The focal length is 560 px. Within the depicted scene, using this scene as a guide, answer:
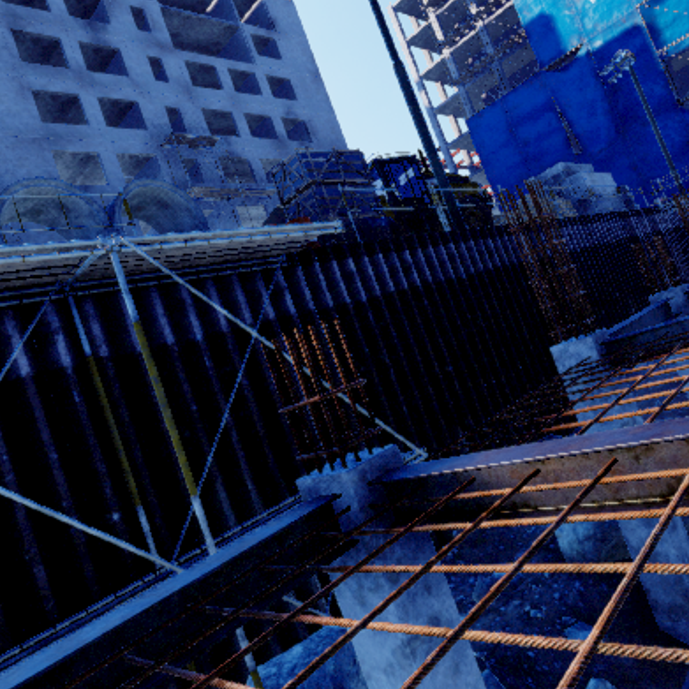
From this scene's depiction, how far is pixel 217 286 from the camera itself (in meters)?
9.38

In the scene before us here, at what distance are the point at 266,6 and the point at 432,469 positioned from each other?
2244 inches

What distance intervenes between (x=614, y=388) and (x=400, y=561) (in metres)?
4.88

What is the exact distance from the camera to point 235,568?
3.60 m

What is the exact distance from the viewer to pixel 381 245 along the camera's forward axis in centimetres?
1268

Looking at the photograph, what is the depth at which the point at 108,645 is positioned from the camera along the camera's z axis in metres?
3.00

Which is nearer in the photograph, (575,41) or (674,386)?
(674,386)

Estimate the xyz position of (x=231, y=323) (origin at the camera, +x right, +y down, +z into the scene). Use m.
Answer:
(-1.89, -0.36, 9.37)

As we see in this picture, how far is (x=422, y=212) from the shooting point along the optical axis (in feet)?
66.8

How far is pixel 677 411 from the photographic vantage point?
14.9 m

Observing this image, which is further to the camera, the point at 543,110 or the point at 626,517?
the point at 543,110

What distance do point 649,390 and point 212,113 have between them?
127 ft

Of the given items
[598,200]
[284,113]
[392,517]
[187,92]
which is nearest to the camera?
[392,517]

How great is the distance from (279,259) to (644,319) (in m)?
6.63

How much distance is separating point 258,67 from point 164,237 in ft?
153

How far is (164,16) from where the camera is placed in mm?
43261

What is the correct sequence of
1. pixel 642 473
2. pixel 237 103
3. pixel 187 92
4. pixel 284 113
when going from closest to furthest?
pixel 642 473
pixel 187 92
pixel 237 103
pixel 284 113

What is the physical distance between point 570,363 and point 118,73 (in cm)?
4210

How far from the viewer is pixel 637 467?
9.88 feet

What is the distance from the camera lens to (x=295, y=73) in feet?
166

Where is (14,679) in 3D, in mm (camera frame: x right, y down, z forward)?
(-1545, 1564, 2664)

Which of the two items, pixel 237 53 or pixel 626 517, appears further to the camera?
pixel 237 53

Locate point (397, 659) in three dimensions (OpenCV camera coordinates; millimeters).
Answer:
(377, 2274, 4135)
